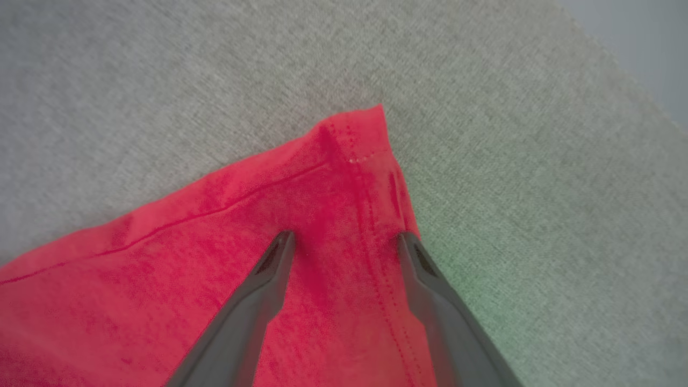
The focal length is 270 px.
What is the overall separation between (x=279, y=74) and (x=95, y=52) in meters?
0.084

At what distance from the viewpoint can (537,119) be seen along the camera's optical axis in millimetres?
111

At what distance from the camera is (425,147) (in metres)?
0.116

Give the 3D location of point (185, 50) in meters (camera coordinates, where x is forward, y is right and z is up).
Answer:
(0.112, -0.068, 0.070)

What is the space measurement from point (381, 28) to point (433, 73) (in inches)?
1.14

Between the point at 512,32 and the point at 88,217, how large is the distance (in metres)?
0.215

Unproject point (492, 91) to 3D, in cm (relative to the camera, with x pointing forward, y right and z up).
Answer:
(11.2, 6.4, 5.2)

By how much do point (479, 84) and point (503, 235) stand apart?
0.067 meters

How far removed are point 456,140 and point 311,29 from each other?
78 millimetres

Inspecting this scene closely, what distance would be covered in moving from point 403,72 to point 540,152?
69 mm

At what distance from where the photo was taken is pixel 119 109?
4.60 inches

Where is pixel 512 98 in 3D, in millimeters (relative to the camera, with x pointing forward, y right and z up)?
(112, 72, 49)

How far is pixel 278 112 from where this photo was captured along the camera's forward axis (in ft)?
0.374

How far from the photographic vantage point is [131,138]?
0.387 ft

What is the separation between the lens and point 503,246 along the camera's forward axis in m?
0.118

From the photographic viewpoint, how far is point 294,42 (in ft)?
0.365

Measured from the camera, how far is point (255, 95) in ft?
0.375

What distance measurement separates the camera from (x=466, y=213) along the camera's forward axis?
11.9 cm
